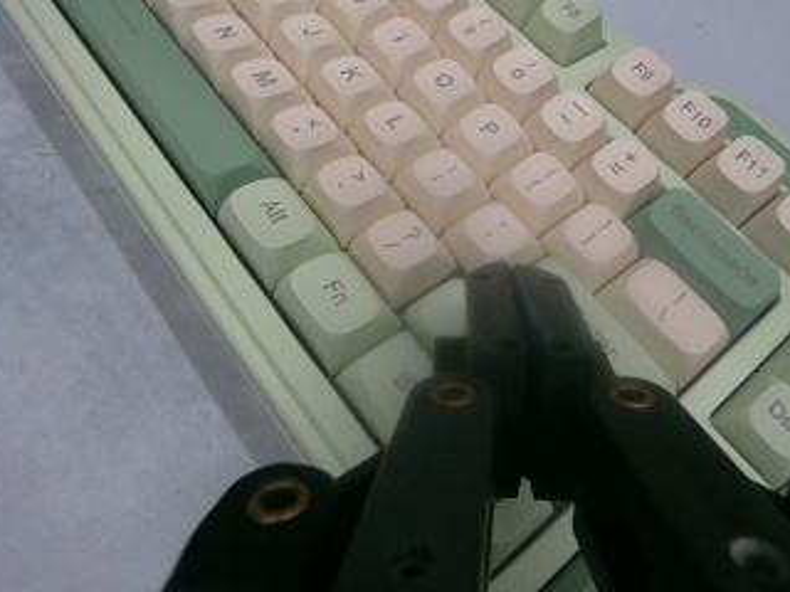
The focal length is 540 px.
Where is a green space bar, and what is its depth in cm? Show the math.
Location: (218, 156)
Edges: (137, 110), (194, 67)
Size in the image = sqrt((194 - 137)**2 + (110 - 67)**2) = 71 px
Actual size ~ 1.7 cm
Distance = focal length * actual size / size in the image = 540 * 1.7 / 71 = 12.9 cm
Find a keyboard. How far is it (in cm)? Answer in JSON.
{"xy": [356, 146], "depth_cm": 13.1}
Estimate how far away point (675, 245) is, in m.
0.12
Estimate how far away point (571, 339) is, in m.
0.08
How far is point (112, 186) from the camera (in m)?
0.14
